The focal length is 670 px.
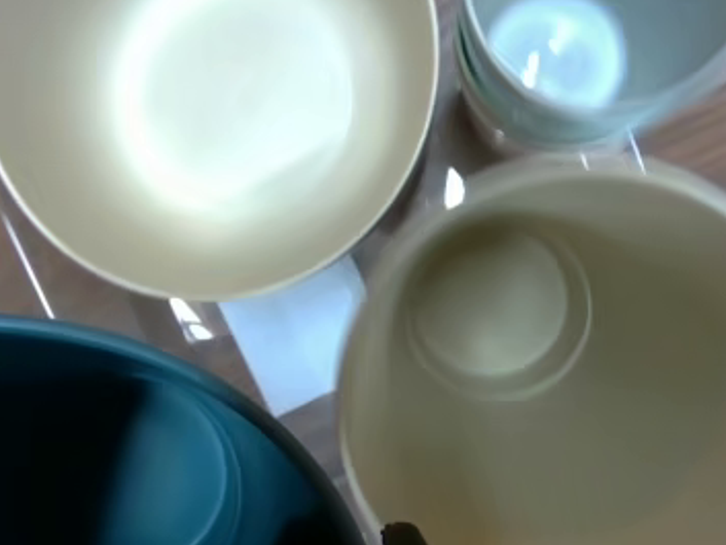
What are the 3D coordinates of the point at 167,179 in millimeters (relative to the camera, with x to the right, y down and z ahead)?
(-88, -41, 304)

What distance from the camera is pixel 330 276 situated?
33.1 cm

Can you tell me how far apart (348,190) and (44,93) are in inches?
4.95

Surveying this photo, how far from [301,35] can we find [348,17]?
0.024 metres

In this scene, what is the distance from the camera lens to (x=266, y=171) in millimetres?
308

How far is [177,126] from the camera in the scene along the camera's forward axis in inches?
12.06

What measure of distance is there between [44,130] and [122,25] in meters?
0.062

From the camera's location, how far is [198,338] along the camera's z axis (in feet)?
1.120

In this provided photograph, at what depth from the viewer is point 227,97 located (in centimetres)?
30.7

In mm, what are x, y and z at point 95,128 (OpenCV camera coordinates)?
(-114, -61, 289)

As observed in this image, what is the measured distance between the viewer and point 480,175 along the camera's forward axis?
323 millimetres

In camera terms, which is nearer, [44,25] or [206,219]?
[44,25]

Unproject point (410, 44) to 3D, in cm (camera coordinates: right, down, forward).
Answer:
(1.8, -8.4, 25.2)

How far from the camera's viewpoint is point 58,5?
26.7cm

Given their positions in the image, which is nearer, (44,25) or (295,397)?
(44,25)

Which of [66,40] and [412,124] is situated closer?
[412,124]

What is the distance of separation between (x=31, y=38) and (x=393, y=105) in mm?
142

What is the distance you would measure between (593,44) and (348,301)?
16.2cm

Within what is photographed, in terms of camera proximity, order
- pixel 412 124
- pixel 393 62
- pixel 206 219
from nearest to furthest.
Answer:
pixel 412 124 < pixel 393 62 < pixel 206 219

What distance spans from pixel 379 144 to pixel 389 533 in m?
0.211

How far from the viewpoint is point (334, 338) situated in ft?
1.087

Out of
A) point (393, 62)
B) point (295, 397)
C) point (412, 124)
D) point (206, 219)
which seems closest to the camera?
point (412, 124)

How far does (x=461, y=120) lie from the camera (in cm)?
32.3
